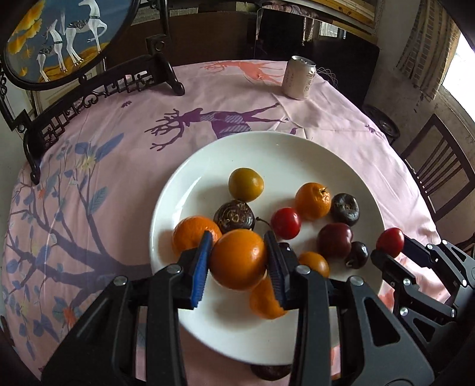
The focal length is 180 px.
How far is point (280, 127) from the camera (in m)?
0.280
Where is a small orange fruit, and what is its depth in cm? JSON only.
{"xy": [238, 257], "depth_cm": 9.4}
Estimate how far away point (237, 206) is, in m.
0.174
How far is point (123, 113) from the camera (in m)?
0.293
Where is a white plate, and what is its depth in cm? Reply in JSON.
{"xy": [287, 161], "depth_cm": 22.7}
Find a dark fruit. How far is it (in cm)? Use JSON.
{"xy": [334, 239], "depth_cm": 15.0}
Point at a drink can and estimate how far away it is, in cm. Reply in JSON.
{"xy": [300, 70], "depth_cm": 29.5}
